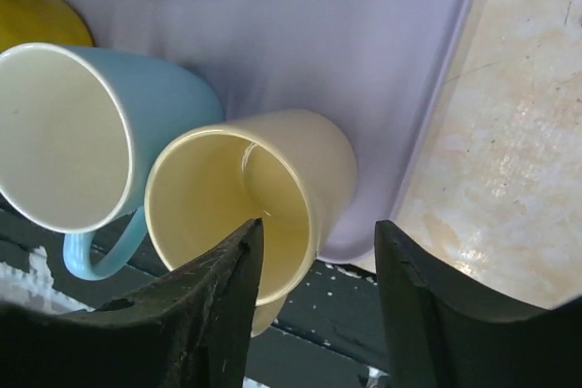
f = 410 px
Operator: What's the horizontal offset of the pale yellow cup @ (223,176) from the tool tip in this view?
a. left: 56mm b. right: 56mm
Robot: a.
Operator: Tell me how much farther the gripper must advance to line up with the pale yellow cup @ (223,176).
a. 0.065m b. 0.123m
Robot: a.
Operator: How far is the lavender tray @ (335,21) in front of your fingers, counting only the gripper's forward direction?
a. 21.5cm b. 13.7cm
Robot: b.
